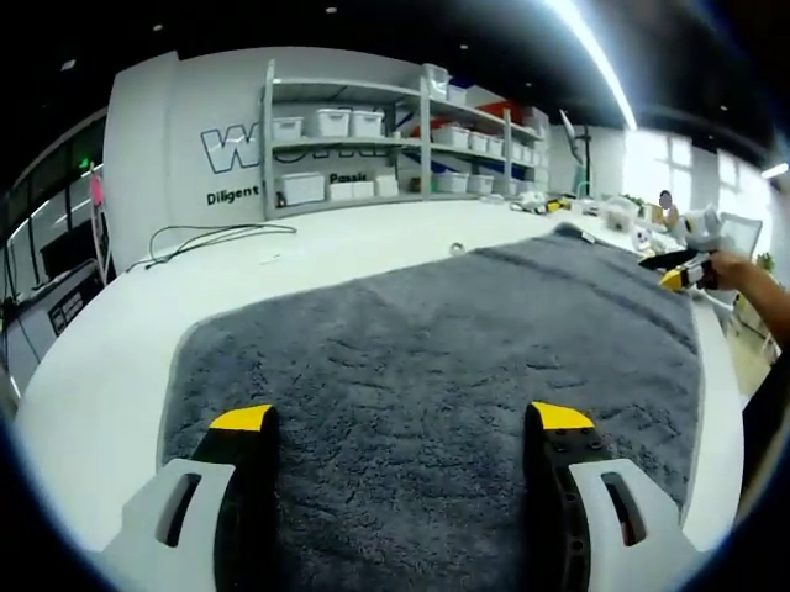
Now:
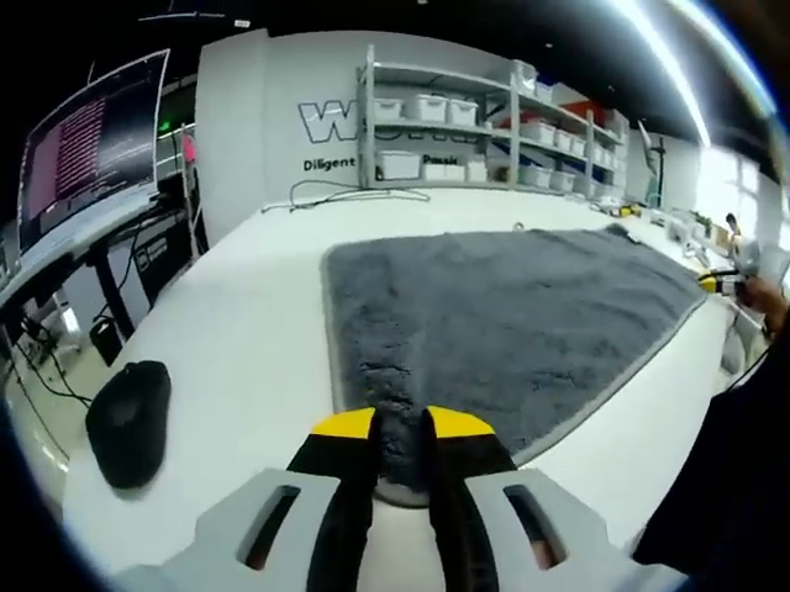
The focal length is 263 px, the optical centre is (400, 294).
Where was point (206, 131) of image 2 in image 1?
[113, 171]
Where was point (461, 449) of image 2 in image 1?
on the gripper
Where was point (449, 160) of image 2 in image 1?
[358, 177]
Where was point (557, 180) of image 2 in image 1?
[474, 184]
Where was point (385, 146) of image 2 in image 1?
[289, 169]
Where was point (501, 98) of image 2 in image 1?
[411, 105]
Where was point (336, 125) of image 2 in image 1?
[238, 151]
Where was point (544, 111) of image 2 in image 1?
[458, 114]
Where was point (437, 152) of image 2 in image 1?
[344, 169]
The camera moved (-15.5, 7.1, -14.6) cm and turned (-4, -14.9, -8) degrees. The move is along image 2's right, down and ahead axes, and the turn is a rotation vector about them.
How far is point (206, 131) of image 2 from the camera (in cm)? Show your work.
In image 1: (113, 171)
Lens distortion: too large to triangulate
Depth: about 159.0 cm
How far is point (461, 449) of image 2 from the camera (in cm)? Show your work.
In image 1: it moves with the camera, so can't triangulate
Depth: about 7.7 cm
